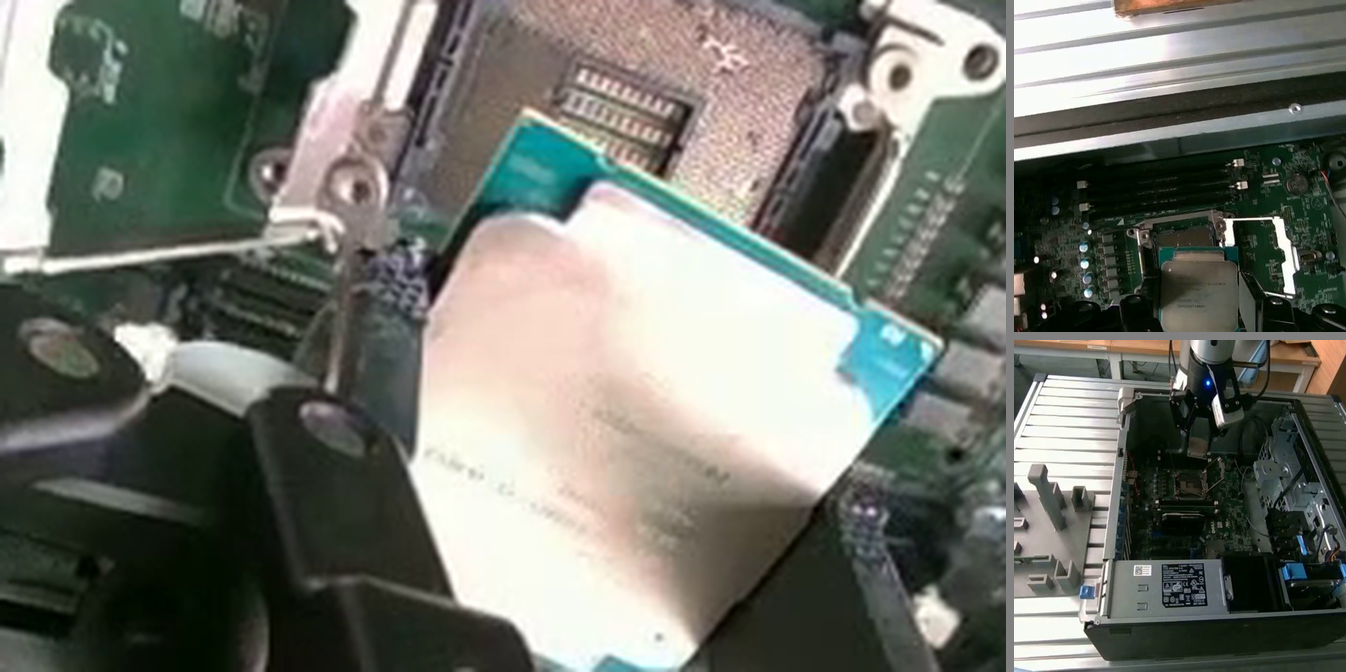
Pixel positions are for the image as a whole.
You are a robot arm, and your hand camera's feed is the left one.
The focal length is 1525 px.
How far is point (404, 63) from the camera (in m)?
0.227
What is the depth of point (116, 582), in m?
0.107
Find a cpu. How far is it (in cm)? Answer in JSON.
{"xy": [666, 390], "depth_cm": 14.6}
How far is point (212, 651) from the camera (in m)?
0.111
